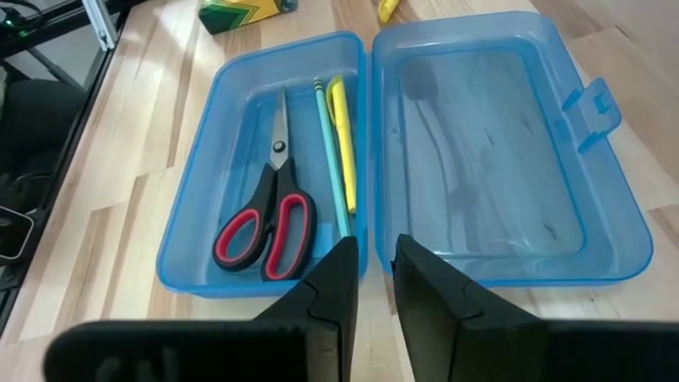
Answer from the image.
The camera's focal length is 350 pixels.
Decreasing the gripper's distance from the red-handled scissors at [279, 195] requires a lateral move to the left.
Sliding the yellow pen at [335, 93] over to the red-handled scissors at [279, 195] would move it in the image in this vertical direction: down.
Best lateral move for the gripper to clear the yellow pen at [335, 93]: right.
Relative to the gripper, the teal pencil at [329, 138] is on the left.
